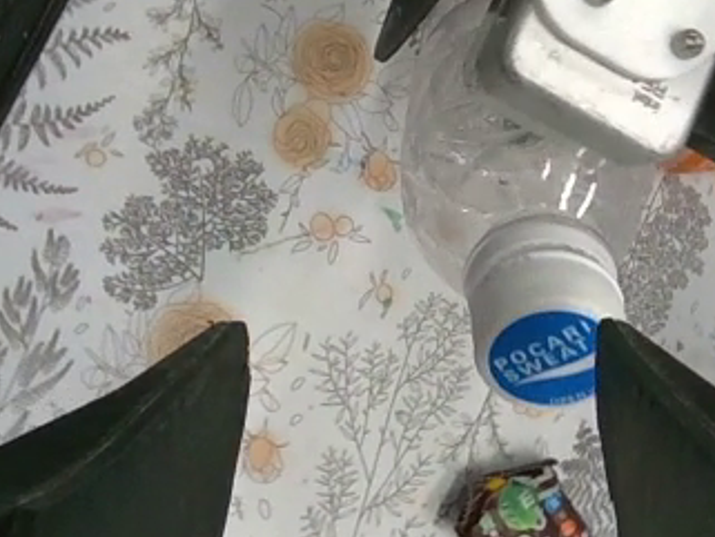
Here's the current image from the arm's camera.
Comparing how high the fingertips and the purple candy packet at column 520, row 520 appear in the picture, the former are higher.
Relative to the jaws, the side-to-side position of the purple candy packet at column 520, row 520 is 4 cm right.
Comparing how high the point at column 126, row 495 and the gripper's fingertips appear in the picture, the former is lower.
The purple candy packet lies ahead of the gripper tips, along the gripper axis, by 7 cm.
